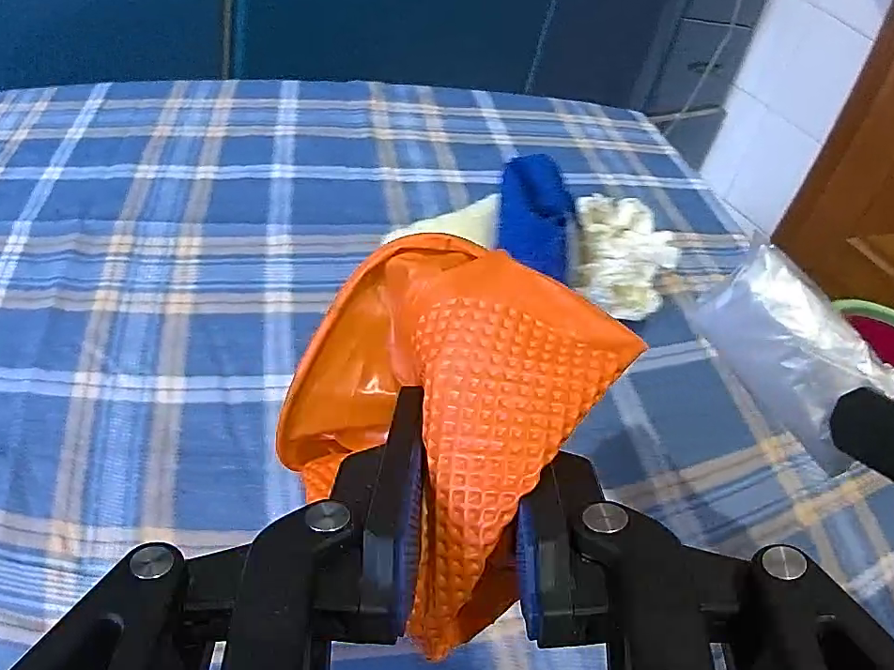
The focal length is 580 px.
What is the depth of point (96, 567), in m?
0.147
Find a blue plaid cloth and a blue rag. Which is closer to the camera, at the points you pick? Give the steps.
Blue plaid cloth: pixel (65, 360), depth ≈ 20.3 cm
Blue rag: pixel (534, 217), depth ≈ 24.6 cm
Depths: 20.3 < 24.6
Closer: blue plaid cloth
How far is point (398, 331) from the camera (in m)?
0.122
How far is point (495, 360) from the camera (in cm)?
10.5
